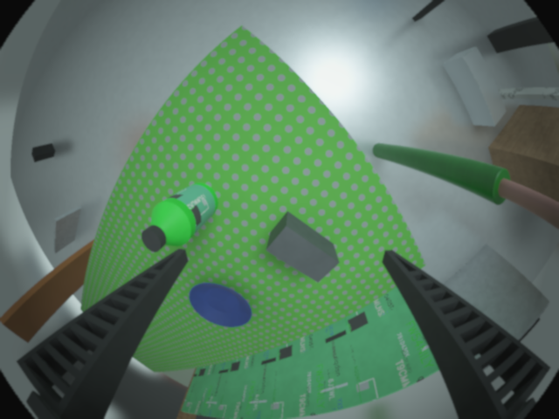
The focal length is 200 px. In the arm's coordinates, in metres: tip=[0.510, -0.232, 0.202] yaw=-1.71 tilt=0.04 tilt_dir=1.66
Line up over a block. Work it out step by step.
Block: pixel (302, 248)
Going straight down, the gripper lands at: (291, 174)
Error right in the image ≈ 0.018 m
Error up in the image ≈ -0.095 m
Image right, in the arm's axes = (cos(yaw), sin(yaw)) = (cos(-1.71), sin(-1.71)) = (-0.139, -0.990)
Image up, in the arm's axes = (-sin(yaw), cos(yaw)) = (0.990, -0.139)
Move = error right * image right + error up * image up = 0.018 * (-0.139, -0.990) + (-0.095) * (0.990, -0.139) = (-0.097, -0.005) m
Goal = tip + move = (0.510, -0.232) + (-0.097, -0.005) = (0.413, -0.237) m
Distance to move = sqrt((-0.097)^2 + (-0.005)^2) = 0.097 m
Lined up before the move (within 0.02 m)? 0.097 >= 0.02, so no
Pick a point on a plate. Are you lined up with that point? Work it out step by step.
Plate: pixel (220, 305)
Going straight down, the gripper lands at: (291, 174)
Error right in the image ≈ -0.160 m
Error up in the image ≈ -0.300 m
Image right, in the arm's axes = (cos(yaw), sin(yaw)) = (cos(-1.71), sin(-1.71)) = (-0.139, -0.990)
Image up, in the arm's axes = (-sin(yaw), cos(yaw)) = (0.990, -0.139)
Move = error right * image right + error up * image up = -0.160 * (-0.139, -0.990) + (-0.300) * (0.990, -0.139) = (-0.275, 0.200) m
Goal = tip + move = (0.510, -0.232) + (-0.275, 0.200) = (0.235, -0.032) m
Distance to move = sqrt((-0.275)^2 + 0.200^2) = 0.340 m
Lined up (within 0.02 m)? 0.340 >= 0.02, so no
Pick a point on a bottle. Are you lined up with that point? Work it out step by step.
Bottle: pixel (180, 216)
Going straight down, the gripper lands at: (291, 174)
Error right in the image ≈ -0.134 m
Error up in the image ≈ -0.029 m
Image right, in the arm's axes = (cos(yaw), sin(yaw)) = (cos(-1.71), sin(-1.71)) = (-0.139, -0.990)
Image up, in the arm's axes = (-sin(yaw), cos(yaw)) = (0.990, -0.139)
Move = error right * image right + error up * image up = -0.134 * (-0.139, -0.990) + (-0.029) * (0.990, -0.139) = (-0.010, 0.137) m
Goal = tip + move = (0.510, -0.232) + (-0.010, 0.137) = (0.500, -0.095) m
Distance to move = sqrt((-0.010)^2 + 0.137^2) = 0.137 m
Lined up (within 0.02 m)? 0.137 >= 0.02, so no
